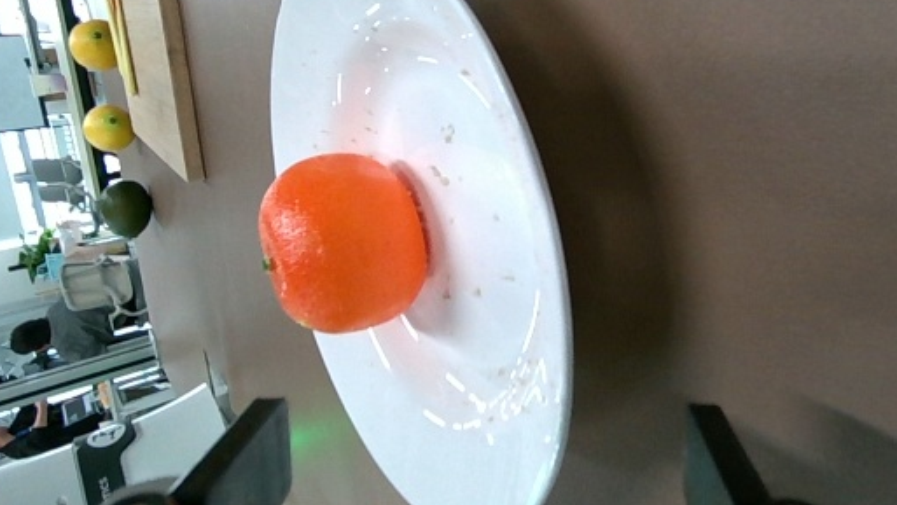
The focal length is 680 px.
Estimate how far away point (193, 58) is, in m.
0.609
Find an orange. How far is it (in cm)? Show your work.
Position in the image: (343, 243)
Opposite edges: (328, 154), (366, 326)
Size in the image = √((366 - 328)² + (326 - 154)²) = 176 px
Real size ≈ 7.1 cm
Depth = focal length × real size / size in the image = 680 × 7.1 / 176 = 27.4 cm
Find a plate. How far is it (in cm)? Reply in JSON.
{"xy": [376, 28], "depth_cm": 26.1}
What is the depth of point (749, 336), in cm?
17.0
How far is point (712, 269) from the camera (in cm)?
17.5
